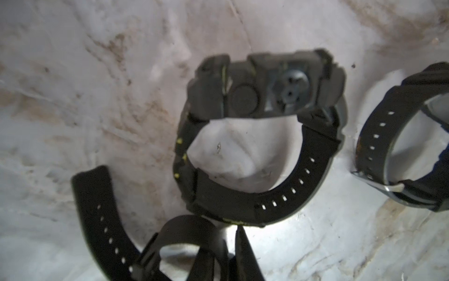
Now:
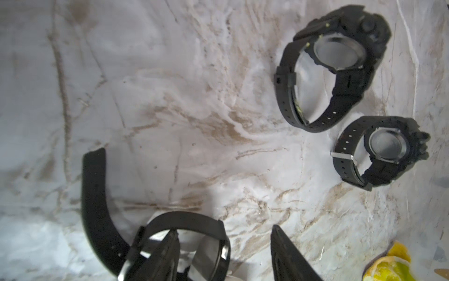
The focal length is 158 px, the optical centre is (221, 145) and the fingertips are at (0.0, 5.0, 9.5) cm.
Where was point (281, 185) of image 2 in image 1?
[287, 259]
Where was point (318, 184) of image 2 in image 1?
[350, 221]
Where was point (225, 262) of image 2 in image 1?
out of view
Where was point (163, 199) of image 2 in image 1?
out of view
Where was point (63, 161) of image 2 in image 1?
out of view
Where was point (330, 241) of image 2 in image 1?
[413, 263]
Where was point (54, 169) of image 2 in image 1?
out of view
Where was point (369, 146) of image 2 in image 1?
[433, 114]
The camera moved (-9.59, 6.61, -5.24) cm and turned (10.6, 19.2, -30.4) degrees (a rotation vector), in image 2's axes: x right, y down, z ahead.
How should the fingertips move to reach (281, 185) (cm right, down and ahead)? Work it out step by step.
Match in image 1: (287, 259)
Lens distortion: small
With the camera's turn undone = (287, 259) rotated by (-10.6, -19.2, 30.4) degrees = (155, 315)
Shift in y = 315 − 185 = 130 px
Pixels from centre = 315 − 145 = 170 px
Depth = (focal length × move down − pixels from centre × move ahead) ÷ shift = (158 × 6.61 − 170 × (-5.24)) ÷ 130 = (1044.38 − (-890.8)) ÷ 130 = 1935.18 ÷ 130 = 14.9 cm
Right of the camera ≈ 5.6 cm
Down from the camera ≈ 3.5 cm
From the fingertips = (right, down, depth) − fingertips = (5.6, 3.5, 14.9) − (0.0, 5.0, 9.5) = (5.6, -1.5, 5.4) cm
Between the fingers? no
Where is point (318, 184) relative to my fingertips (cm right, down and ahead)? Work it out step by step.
Match in image 1: (350, 221)
Lens distortion: small
With the camera's turn undone = (350, 221) rotated by (-10.6, -19.2, 30.4) degrees = (233, 288)
Shift in y = 288 − 184 = 104 px
Pixels from centre = 288 − 145 = 143 px
Depth = (focal length × move down − pixels from centre × move ahead) ÷ shift = (158 × 6.61 − 143 × (-5.24)) ÷ 104 = (1044.38 − (-749.32)) ÷ 104 = 1793.7 ÷ 104 = 17.2 cm
Right of the camera ≈ 10.6 cm
Down from the camera ≈ 3.9 cm
From the fingertips = (right, down, depth) − fingertips = (10.6, 3.9, 17.2) − (0.0, 5.0, 9.5) = (10.6, -1.1, 7.7) cm
Between the fingers? no
